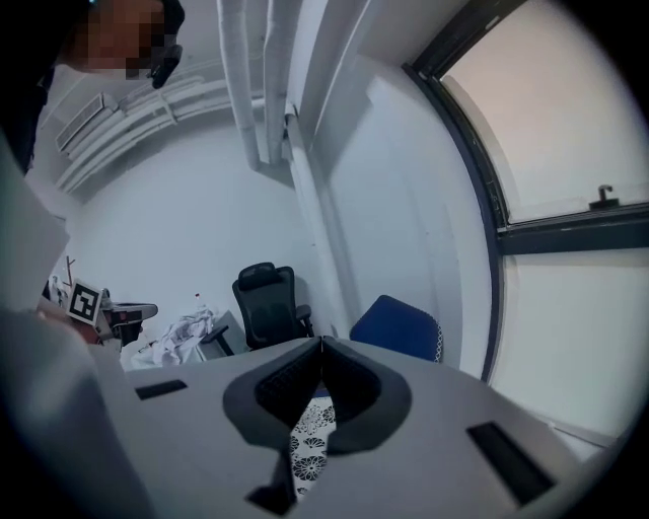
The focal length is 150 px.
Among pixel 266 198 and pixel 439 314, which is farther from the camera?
pixel 266 198

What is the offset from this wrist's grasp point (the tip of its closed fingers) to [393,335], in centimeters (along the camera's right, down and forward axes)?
(19.2, 14.1, 26.3)

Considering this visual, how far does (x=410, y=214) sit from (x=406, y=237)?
8.6 centimetres

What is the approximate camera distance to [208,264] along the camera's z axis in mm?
1102

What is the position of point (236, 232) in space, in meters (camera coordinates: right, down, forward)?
(-0.741, -0.254, 1.174)

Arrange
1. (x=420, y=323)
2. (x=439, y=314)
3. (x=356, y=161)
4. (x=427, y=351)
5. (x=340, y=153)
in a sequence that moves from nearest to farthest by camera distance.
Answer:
(x=427, y=351) → (x=420, y=323) → (x=439, y=314) → (x=356, y=161) → (x=340, y=153)

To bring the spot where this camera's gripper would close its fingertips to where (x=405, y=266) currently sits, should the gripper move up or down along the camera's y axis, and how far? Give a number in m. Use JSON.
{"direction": "up", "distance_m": 0.040}

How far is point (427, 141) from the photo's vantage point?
32.5cm

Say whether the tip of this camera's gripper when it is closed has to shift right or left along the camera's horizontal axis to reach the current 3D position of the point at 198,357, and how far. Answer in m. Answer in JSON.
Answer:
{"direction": "left", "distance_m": 0.656}

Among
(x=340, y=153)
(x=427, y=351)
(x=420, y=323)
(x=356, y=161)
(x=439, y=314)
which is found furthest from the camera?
(x=340, y=153)

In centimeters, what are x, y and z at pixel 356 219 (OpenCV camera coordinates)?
(17.3, -23.8, 81.4)

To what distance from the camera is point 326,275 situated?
2.963 ft

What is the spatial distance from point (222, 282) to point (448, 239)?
1442mm

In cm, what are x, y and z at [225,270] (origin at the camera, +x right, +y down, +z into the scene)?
(-82.4, 6.1, 114.3)

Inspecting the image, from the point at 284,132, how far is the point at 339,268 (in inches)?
41.88

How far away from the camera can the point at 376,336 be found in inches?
17.73

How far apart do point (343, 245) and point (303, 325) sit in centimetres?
66.3

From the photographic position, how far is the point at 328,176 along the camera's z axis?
1.00 metres

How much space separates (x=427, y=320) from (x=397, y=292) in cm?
36.9

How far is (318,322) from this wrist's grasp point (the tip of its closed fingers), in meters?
1.33

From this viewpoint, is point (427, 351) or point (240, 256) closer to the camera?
point (427, 351)

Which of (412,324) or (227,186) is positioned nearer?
(412,324)

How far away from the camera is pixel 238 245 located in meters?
1.18

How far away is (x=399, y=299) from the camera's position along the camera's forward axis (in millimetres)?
628

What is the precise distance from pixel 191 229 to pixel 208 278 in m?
0.45

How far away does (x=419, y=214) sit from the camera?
0.43 m

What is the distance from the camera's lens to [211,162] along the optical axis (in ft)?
3.63
